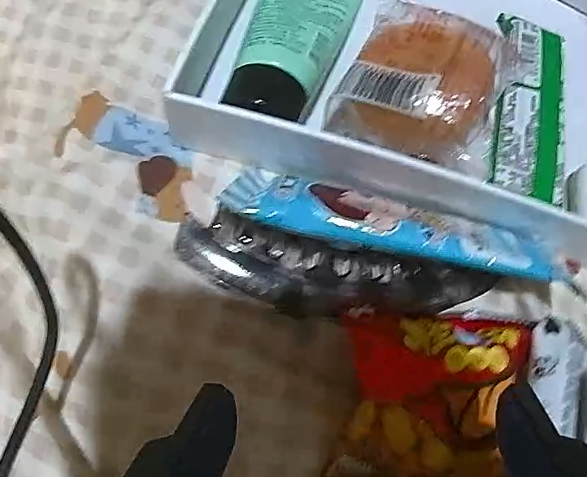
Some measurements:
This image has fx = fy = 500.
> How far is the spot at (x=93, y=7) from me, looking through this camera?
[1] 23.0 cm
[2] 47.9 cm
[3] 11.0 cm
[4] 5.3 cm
1
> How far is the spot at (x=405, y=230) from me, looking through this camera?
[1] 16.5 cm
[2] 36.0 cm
1
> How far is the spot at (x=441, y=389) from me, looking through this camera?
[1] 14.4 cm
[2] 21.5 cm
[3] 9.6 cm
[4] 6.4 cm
1
